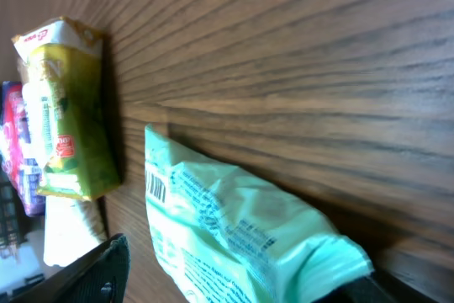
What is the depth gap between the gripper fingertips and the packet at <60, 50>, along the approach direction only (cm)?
12.1 cm
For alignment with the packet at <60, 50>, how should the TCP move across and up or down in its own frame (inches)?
4.4 in to the left, 2.2 in up
